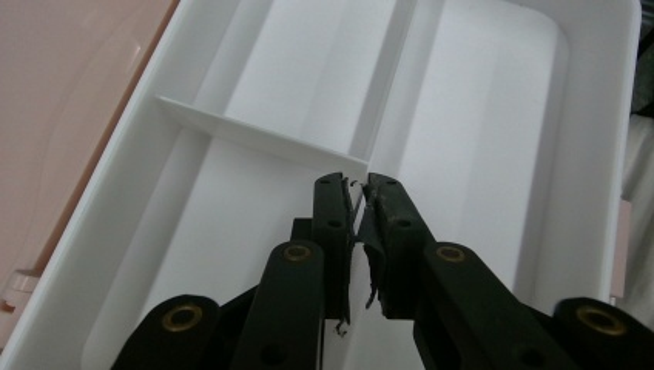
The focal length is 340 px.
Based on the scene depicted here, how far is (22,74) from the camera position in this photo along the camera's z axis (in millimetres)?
155

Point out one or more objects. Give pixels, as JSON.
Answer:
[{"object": "thin long divider", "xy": [386, 77]}, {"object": "white tray", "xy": [492, 116]}]

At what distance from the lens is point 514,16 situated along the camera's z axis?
168 mm

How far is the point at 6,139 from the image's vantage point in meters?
0.149

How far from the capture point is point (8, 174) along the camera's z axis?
144mm

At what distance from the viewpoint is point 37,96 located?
15.2 centimetres

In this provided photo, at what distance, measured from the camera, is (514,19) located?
0.168 metres

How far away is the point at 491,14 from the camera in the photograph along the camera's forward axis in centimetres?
16.8
